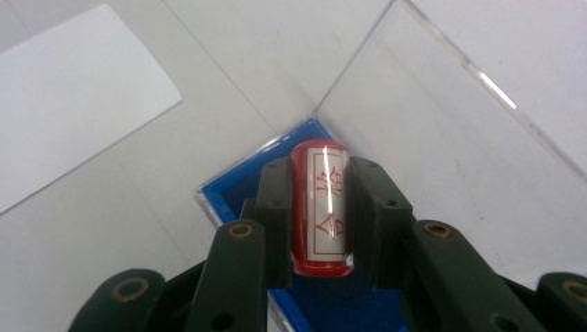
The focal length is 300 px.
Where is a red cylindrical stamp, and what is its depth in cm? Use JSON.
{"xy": [320, 251], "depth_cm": 8.5}
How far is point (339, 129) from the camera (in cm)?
20.9
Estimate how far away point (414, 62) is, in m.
0.232
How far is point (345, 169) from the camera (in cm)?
9.4
